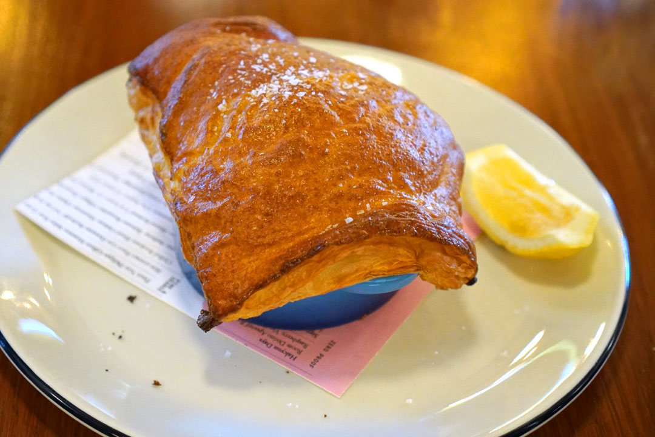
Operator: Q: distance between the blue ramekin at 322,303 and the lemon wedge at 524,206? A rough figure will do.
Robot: approximately 11 cm
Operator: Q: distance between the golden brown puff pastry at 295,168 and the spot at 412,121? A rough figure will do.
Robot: approximately 6 cm
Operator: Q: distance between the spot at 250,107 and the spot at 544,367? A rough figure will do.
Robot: approximately 15 cm
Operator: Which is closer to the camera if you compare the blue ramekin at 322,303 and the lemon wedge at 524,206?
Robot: the blue ramekin
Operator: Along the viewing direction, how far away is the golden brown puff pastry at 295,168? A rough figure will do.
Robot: approximately 28 cm
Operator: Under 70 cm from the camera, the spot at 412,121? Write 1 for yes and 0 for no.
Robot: 1
